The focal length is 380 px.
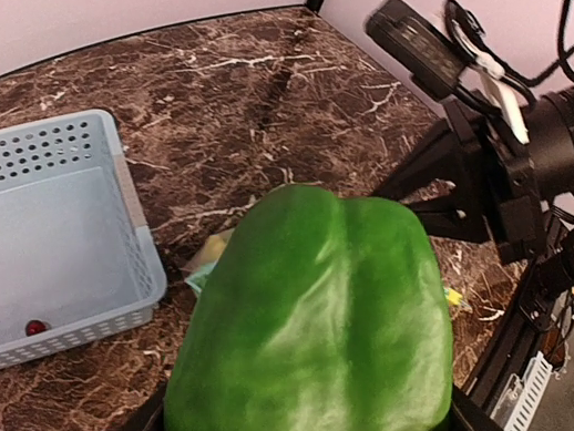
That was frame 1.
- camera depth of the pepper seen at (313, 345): 3in
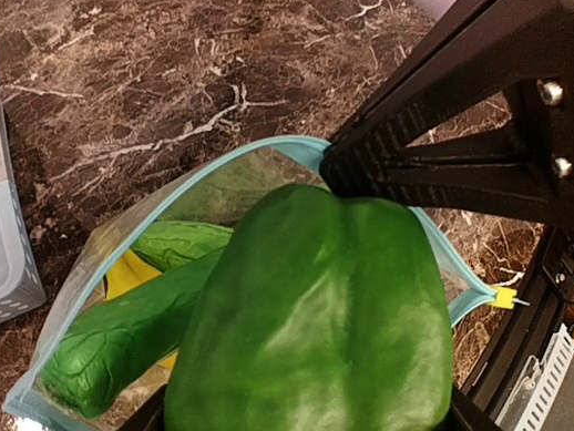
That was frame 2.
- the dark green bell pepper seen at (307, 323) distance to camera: 3in
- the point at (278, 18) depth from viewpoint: 16in
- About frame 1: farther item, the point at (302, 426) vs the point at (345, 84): the point at (345, 84)
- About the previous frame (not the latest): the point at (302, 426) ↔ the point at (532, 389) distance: 20in
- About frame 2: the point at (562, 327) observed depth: 14in
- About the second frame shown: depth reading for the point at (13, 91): 11in
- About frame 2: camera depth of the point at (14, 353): 8in
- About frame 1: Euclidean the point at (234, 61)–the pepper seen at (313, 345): 23in
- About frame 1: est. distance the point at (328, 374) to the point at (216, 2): 29in
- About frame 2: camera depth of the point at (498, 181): 4in
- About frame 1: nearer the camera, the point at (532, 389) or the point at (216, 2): the point at (532, 389)
